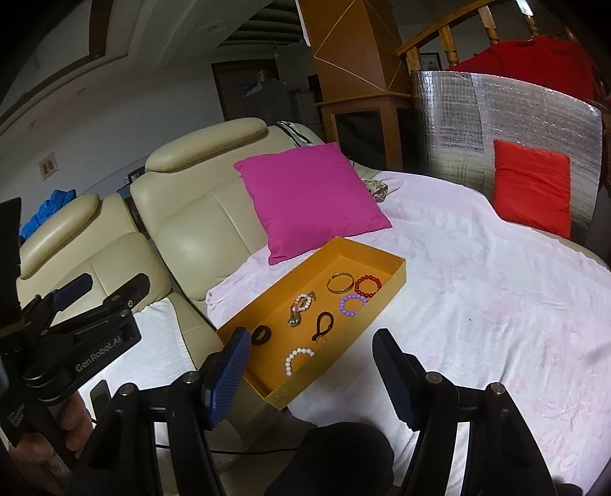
<question>Need the closer of pixel column 346, row 400 and pixel column 322, row 154 to the camera.</question>
<answer>pixel column 346, row 400</answer>
<question>Where in the image can you see an orange tray?</question>
<answer>column 382, row 301</answer>
<question>Compute the depth of pixel column 384, row 90 in camera coordinates. [cm] Digits only.</question>
<answer>78.0</answer>
<question>At which pixel can you see the magenta cushion, and how far away, in cm?</question>
<answer>column 308, row 198, 66.3 centimeters</answer>
